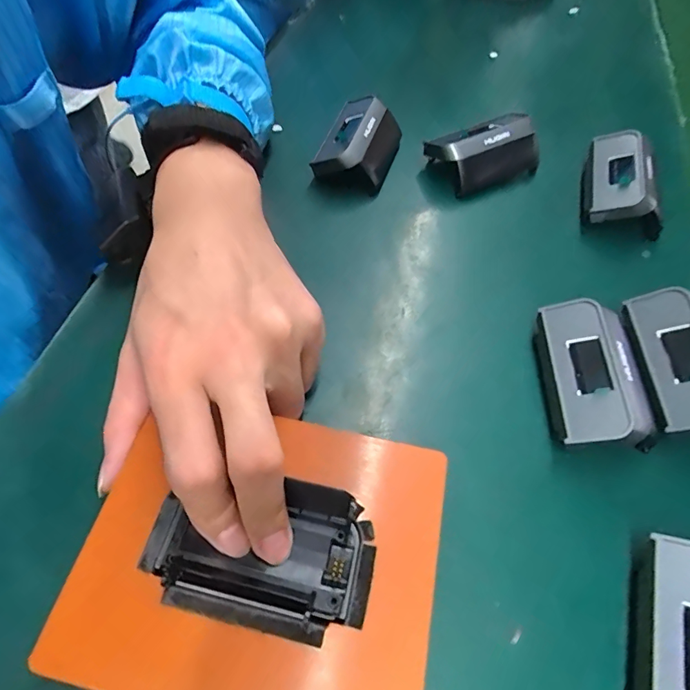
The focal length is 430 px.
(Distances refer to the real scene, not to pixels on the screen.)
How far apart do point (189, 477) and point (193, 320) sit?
62 mm

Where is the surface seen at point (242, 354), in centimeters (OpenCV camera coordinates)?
(-4.1, 0.4, 17.1)

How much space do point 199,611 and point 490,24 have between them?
1.872 feet

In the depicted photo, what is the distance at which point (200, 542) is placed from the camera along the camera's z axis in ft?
0.569

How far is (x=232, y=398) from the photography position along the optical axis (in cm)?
15.8

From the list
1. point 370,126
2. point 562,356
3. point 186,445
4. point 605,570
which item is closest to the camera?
point 186,445

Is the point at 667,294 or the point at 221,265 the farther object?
the point at 667,294

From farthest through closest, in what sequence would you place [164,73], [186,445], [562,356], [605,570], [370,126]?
[370,126], [164,73], [562,356], [605,570], [186,445]

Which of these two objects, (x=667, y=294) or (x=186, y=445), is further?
(x=667, y=294)

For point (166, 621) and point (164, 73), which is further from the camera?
point (164, 73)

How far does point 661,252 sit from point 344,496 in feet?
0.824

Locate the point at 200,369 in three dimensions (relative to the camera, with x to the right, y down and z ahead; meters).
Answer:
(-0.056, 0.010, 0.166)

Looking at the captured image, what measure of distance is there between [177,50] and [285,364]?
208 millimetres

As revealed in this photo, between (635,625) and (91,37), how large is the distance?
41.1 centimetres

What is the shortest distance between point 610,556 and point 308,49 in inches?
23.06

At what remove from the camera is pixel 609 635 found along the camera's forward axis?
6.84 inches

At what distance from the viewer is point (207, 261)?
7.61 inches

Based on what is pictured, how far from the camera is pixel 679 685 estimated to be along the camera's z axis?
0.149m

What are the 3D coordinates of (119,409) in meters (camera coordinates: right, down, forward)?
(-0.102, 0.029, 0.195)

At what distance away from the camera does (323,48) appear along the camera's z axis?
20.47 inches

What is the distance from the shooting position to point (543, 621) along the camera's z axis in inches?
7.16

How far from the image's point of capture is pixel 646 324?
222 millimetres

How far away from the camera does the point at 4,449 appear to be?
0.679 feet
